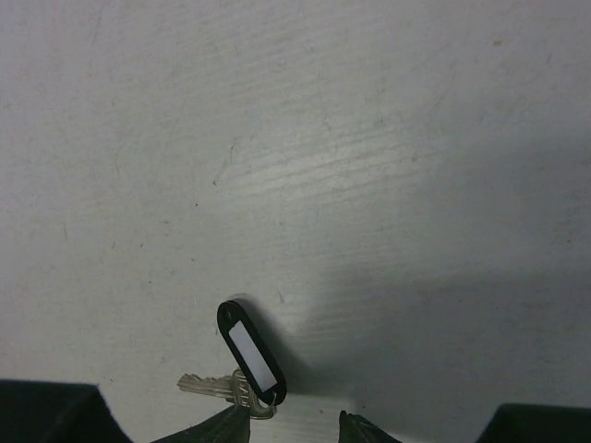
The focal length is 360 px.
What's the camera's distance to the spot at x=49, y=317?
Answer:
Looking through the camera, the spot at x=49, y=317 is about 21.1 cm away.
I'd like the distance from the camera to the spot at x=398, y=238.
Answer:
Seen from the camera, the spot at x=398, y=238 lies at a depth of 12.5 cm.
distance the spot at x=398, y=238 and the spot at x=355, y=406
Answer:
The estimated distance from the spot at x=355, y=406 to the spot at x=398, y=238 is 7.2 cm.
Measure the spot at x=303, y=243 to the spot at x=356, y=356, straight line.
Answer:
The spot at x=303, y=243 and the spot at x=356, y=356 sit about 4.9 cm from each other.
